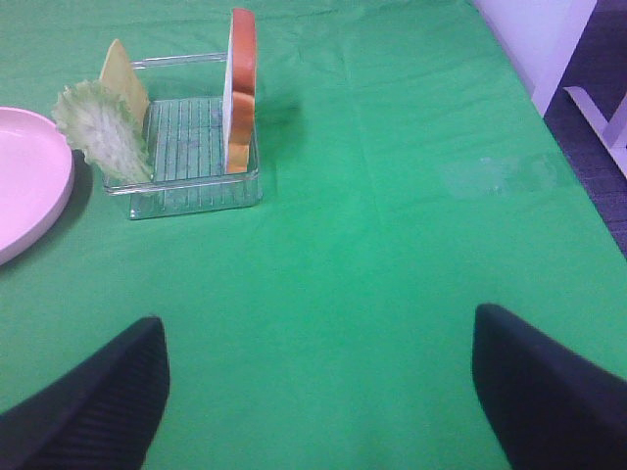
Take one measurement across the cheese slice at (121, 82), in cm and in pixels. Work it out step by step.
Physical span ≈ 8.2 cm
Edge pixels: (106, 53), (143, 124)
Span in pixels = √((143 − 106)² + (124 − 53)²) = 80 px
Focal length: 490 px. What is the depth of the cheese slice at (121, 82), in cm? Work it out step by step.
Depth = focal length × physical span ÷ span in pixels = 490 × 8.2 ÷ 80 = 50.2 cm
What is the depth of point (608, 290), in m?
0.401
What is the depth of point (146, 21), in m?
0.669
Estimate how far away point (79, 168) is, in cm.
49.1
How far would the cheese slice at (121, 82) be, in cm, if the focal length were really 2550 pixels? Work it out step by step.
Depth = focal length × physical span ÷ span in pixels = 2550 × 8.2 ÷ 80 = 261.4 cm
